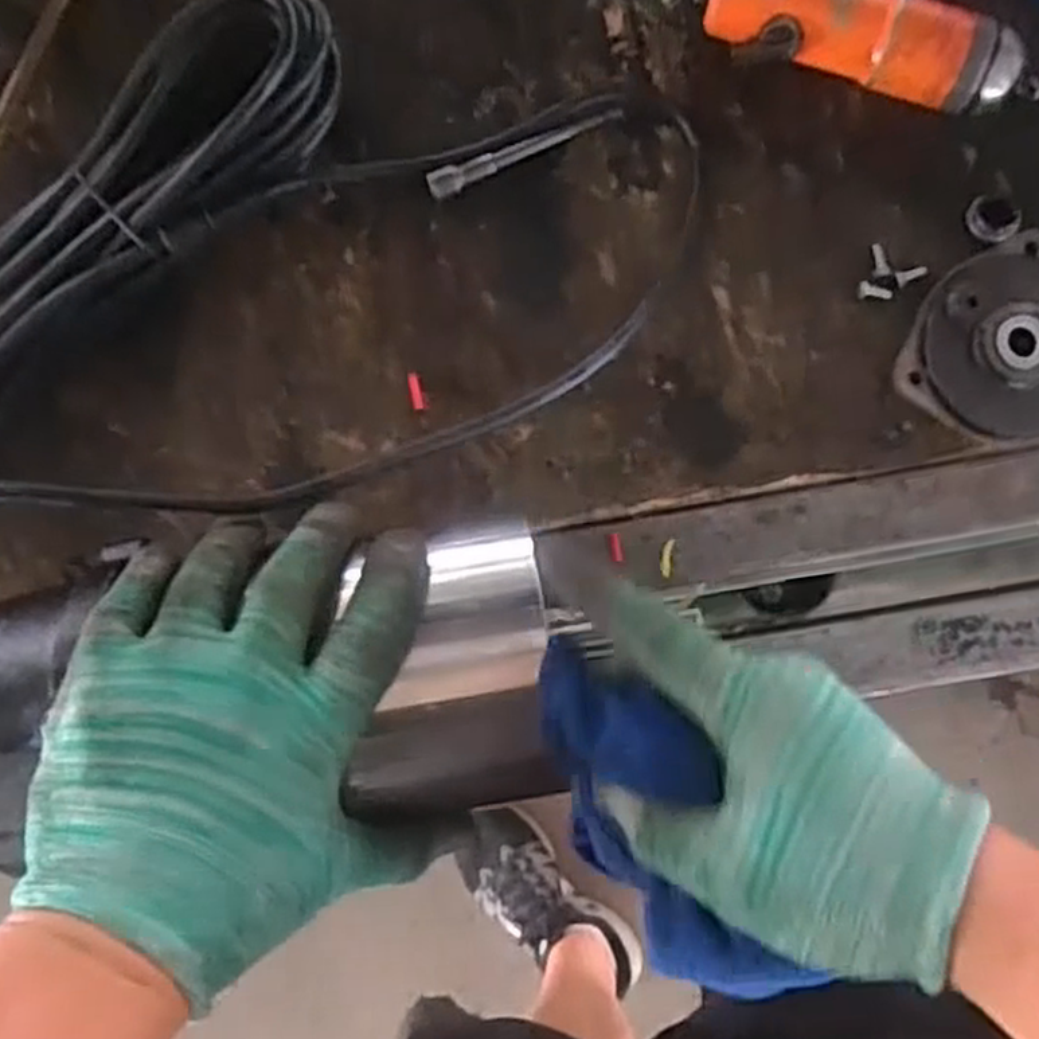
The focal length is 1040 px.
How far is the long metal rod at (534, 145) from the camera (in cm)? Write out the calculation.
Edge pixels: (427, 189), (624, 115)
Actual size ≈ 9.8 cm
Size in the image = √((624 − 427)² + (189 − 115)²) = 210 px
Depth = focal length × actual size ÷ size in the image = 1040 × 9.8 ÷ 210 = 48.5 cm
